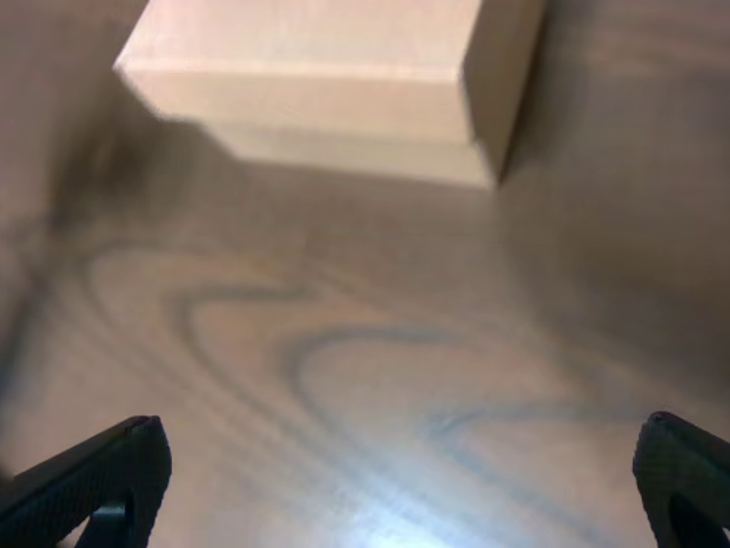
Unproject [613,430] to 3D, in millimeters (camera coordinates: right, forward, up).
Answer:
(116, 221, -73)

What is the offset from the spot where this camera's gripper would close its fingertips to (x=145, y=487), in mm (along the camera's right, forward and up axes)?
(-46, -3, -4)

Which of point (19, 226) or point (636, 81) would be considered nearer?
point (636, 81)

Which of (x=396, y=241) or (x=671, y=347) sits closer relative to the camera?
(x=671, y=347)

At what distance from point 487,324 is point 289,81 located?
0.511ft

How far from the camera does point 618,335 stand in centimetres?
23.3

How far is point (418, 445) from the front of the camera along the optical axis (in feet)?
0.835

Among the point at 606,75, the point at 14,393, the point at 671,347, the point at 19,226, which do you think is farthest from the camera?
the point at 19,226

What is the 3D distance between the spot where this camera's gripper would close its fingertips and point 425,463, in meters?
0.170

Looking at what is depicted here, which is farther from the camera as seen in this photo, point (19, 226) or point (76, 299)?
point (19, 226)

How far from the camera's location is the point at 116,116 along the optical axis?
437 mm

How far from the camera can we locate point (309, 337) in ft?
0.981

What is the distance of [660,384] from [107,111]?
0.468 meters

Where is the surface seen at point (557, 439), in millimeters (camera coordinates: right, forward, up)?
(92, 230, -79)

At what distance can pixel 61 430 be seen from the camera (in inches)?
13.83

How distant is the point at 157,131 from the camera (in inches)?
16.14

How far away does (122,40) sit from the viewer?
1.541 ft

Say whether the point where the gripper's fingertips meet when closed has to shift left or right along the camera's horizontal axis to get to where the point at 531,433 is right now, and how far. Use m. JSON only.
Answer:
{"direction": "right", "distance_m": 0.075}

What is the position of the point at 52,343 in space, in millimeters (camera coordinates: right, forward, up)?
(-231, 381, -51)

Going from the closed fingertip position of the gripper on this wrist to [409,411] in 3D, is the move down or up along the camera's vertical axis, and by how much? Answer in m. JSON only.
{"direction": "down", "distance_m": 0.039}

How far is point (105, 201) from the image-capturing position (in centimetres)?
40.7

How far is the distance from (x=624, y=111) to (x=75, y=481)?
0.965 feet

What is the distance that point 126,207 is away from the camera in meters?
0.396

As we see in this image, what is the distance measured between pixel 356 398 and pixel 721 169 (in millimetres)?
225

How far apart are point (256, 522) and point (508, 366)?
16.3cm

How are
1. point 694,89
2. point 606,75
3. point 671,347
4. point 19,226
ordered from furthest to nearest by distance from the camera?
point 19,226 > point 606,75 > point 694,89 > point 671,347

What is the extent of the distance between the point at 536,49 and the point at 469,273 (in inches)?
5.93
